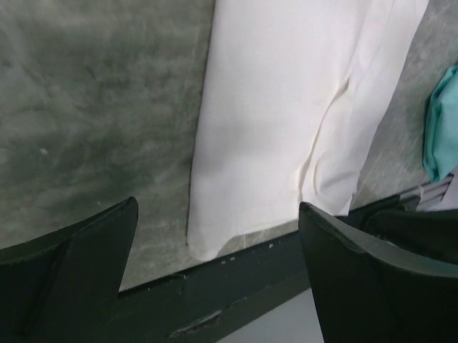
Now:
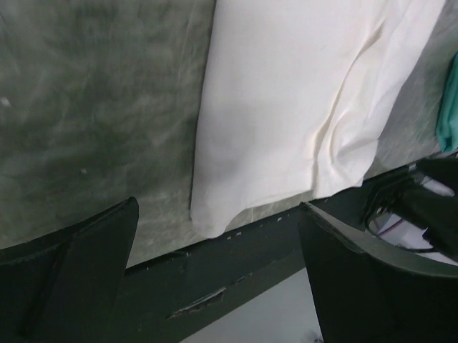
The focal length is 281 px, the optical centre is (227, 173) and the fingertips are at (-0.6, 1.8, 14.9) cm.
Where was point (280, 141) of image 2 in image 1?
[267, 175]
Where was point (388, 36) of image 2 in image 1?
[357, 86]
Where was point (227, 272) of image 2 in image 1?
[222, 295]
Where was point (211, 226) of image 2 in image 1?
[204, 250]
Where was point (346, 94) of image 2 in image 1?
[323, 135]
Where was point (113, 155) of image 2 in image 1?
[122, 189]
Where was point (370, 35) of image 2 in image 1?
[339, 87]
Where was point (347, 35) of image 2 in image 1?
[319, 88]
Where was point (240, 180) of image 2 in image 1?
[231, 207]
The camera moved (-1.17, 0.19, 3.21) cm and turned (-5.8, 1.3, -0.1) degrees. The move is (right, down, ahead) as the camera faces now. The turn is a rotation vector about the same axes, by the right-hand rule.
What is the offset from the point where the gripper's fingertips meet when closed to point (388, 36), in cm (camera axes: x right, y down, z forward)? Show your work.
In image 1: (357, 86)
Lens distortion: small
Corrected for the turn = (357, 86) rotated by (5.8, -1.3, 0.1) degrees = (354, 55)
Disparity in x = 354 − 388 = -34 px
Pixels from centre = 354 − 227 = 127 px
Depth = (focal length × move right − pixels from centre × move ahead) ÷ disparity = (281 × (-1.17) − 127 × 3.21) ÷ (-34) = (-328.77 − 407.67) ÷ (-34) = -736.44 ÷ (-34) = 21.7 cm
Right of the camera ≈ 12.6 cm
Down from the camera ≈ -10.8 cm
From the fingertips = (right, down, depth) − fingertips = (12.6, -10.8, 21.7) − (-0.6, 1.8, 14.9) = (13.2, -12.6, 6.8) cm
Is that point where the fingertips would close? no
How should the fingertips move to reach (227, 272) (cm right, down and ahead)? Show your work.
In image 1: (222, 295)
Lens distortion: small
Corrected for the turn = (222, 295) rotated by (5.8, -1.3, 0.1) degrees = (216, 263)
Disparity in x = 216 − 227 = -11 px
Pixels from centre = 216 − 227 = -11 px
Depth = (focal length × move right − pixels from centre × move ahead) ÷ disparity = (281 × (-1.17) − (-11) × 3.21) ÷ (-11) = (-328.77 − (-35.31)) ÷ (-11) = -293.46 ÷ (-11) = 26.7 cm
Right of the camera = (x − centre x) × depth ÷ focal length = (227 − 227) × 26.7 ÷ 281 = 0.0 cm
Down from the camera = (y − centre y) × depth ÷ focal length = (272 − 173) × 26.7 ÷ 281 = 9.4 cm
From the fingertips = (right, down, depth) − fingertips = (0.0, 9.4, 26.7) − (-0.6, 1.8, 14.9) = (0.6, 7.6, 11.8) cm
Is that point where the fingertips would close? no
